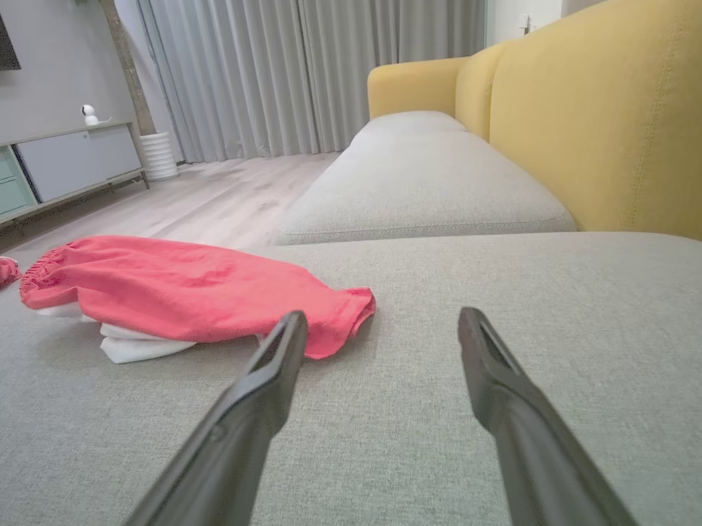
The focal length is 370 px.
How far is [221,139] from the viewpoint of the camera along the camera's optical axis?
3994 mm

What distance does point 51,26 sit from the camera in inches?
104.58

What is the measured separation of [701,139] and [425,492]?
59.2cm

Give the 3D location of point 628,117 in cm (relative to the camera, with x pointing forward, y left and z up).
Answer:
(51.8, -39.8, 21.1)

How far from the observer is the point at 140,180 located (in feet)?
10.872

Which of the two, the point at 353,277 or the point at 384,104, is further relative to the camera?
the point at 384,104

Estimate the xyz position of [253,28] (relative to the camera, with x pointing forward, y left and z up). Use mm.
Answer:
(3536, 864, 2102)

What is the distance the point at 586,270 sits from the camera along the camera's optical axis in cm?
34.1

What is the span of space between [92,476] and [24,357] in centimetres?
17.3

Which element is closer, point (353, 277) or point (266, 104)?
point (353, 277)

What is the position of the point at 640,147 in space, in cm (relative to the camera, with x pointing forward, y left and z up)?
(50.5, -40.9, 16.5)

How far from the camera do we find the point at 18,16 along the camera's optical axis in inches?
95.92

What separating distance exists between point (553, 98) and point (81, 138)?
8.864 ft

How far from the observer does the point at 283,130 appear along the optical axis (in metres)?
3.863

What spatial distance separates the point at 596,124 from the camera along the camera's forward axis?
0.600 m

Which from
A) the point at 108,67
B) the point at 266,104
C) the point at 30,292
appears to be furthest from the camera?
the point at 266,104

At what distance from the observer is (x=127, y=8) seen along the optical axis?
3.371m

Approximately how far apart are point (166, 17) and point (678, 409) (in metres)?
4.500

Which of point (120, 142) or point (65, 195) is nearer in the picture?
point (65, 195)

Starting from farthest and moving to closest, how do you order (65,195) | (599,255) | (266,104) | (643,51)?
1. (266,104)
2. (65,195)
3. (643,51)
4. (599,255)

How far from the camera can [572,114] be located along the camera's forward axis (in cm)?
68.9

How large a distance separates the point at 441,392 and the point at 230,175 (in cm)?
328.0

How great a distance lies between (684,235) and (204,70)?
13.568ft
